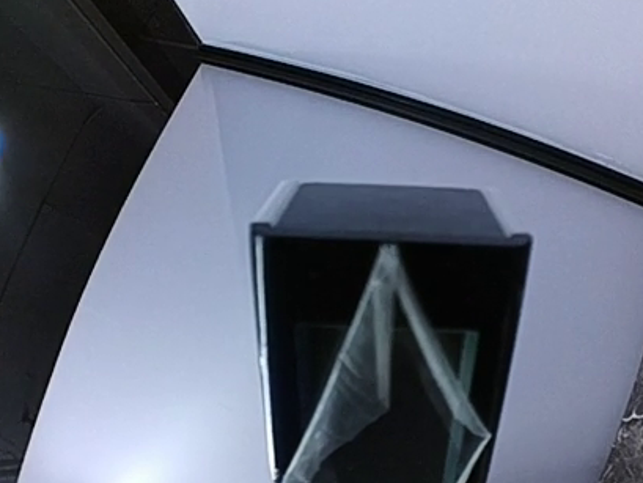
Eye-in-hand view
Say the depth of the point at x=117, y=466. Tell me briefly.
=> The camera sees the point at x=117, y=466 at a depth of 0.837 metres.
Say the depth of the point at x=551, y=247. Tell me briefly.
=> The camera sees the point at x=551, y=247 at a depth of 0.811 metres.
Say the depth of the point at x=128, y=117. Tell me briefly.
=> The camera sees the point at x=128, y=117 at a depth of 3.434 metres.
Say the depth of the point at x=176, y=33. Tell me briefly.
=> The camera sees the point at x=176, y=33 at a depth of 3.300 metres.
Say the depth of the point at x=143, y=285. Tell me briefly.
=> The camera sees the point at x=143, y=285 at a depth of 0.927 metres.
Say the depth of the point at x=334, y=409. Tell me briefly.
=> The camera sees the point at x=334, y=409 at a depth of 0.065 metres.
